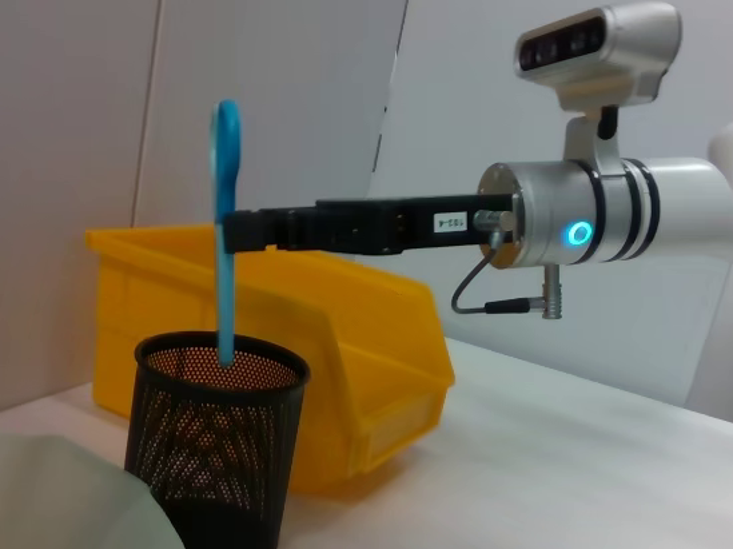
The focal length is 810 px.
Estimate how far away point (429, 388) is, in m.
0.547
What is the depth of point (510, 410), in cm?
72.3
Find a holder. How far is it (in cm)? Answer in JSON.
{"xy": [218, 466], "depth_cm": 36.8}
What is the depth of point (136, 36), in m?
0.538
